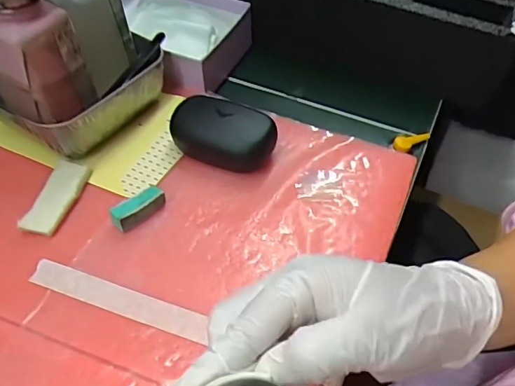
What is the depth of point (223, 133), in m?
0.369
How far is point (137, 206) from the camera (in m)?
0.342
